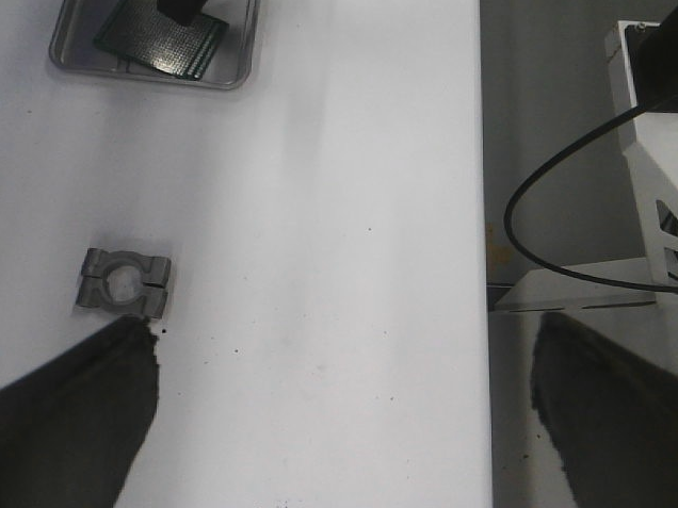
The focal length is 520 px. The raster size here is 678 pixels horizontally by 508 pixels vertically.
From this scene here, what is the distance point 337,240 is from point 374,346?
0.076 metres

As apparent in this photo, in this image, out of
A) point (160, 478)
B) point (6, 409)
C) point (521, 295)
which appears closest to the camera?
point (6, 409)

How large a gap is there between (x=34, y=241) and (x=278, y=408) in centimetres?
19.4

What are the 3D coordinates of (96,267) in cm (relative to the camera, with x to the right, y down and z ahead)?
(-15.3, 0.9, 33.3)

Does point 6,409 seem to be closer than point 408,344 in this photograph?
Yes

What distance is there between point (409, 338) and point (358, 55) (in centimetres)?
22.0

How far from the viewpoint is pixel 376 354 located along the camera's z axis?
0.343m

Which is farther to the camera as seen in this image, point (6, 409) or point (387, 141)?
point (387, 141)

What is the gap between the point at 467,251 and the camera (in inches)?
14.37

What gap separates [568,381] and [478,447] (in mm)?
268

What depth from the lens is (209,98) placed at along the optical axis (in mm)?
384

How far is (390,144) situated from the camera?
1.260 ft

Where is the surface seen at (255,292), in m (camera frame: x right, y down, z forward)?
(-0.056, 0.025, 0.349)

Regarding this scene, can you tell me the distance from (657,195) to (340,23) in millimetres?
289

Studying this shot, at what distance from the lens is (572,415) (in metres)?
0.086

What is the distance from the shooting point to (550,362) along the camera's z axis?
93mm

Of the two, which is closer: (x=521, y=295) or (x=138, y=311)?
(x=138, y=311)

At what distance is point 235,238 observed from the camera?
358 millimetres

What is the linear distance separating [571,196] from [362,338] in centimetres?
103.5

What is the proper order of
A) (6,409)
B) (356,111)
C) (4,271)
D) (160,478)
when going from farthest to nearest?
(356,111), (4,271), (160,478), (6,409)

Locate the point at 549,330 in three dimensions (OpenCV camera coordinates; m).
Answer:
(0.037, 0.014, 0.094)

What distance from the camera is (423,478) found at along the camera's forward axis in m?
0.325

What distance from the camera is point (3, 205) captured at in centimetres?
35.2
